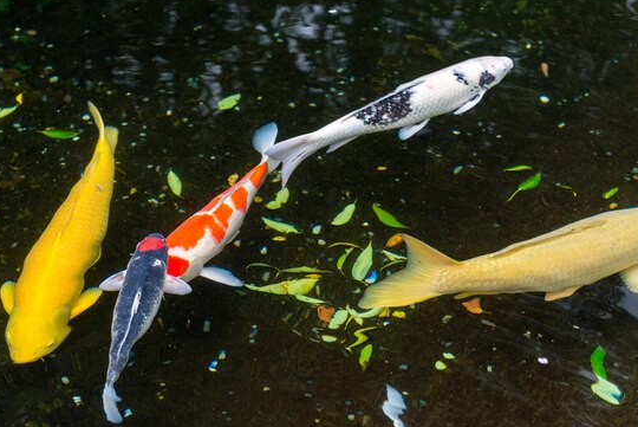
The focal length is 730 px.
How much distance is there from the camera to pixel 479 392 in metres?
3.22

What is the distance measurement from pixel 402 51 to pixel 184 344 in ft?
8.85

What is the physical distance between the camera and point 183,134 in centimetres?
444

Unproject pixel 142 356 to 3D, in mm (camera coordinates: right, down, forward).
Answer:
(-791, 640, 3300)

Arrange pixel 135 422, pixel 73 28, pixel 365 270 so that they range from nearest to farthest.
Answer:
pixel 135 422 < pixel 365 270 < pixel 73 28

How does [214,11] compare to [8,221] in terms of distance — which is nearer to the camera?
[8,221]

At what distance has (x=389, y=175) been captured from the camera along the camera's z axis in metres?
4.19

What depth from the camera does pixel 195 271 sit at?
10.7 ft

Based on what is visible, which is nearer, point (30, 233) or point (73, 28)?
point (30, 233)

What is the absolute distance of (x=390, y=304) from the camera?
3.28 meters

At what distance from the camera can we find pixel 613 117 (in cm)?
452

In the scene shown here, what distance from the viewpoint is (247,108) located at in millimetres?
4622

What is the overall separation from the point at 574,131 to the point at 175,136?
241cm

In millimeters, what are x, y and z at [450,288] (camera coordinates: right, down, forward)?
(580, 328, 3243)

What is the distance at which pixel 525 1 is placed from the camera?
545cm

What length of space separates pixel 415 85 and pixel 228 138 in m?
1.19

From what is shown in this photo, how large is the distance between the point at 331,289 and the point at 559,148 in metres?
1.71

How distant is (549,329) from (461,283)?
0.54 metres

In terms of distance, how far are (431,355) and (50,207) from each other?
2.19m

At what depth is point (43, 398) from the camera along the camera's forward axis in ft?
10.4

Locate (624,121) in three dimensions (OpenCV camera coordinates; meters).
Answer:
(1.87, -0.56, 4.49)

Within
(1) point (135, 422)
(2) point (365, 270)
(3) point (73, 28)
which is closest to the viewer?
(1) point (135, 422)

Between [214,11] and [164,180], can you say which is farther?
[214,11]
